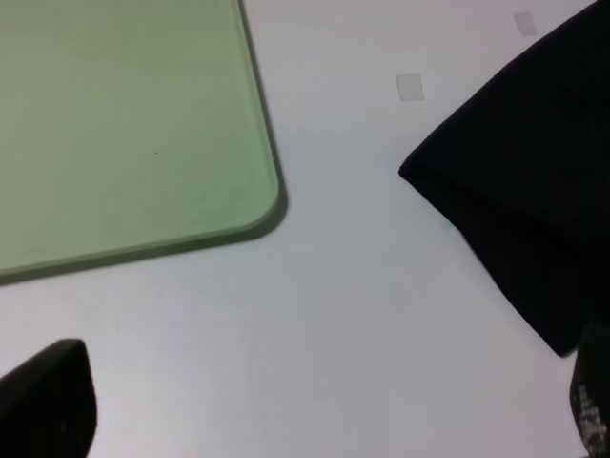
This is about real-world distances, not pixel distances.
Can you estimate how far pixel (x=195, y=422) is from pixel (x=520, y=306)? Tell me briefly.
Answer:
Best guess: 21.8 cm.
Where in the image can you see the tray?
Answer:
(x=125, y=125)
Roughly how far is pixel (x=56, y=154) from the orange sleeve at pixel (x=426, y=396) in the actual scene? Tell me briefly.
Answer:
This photo doesn't show any orange sleeve.
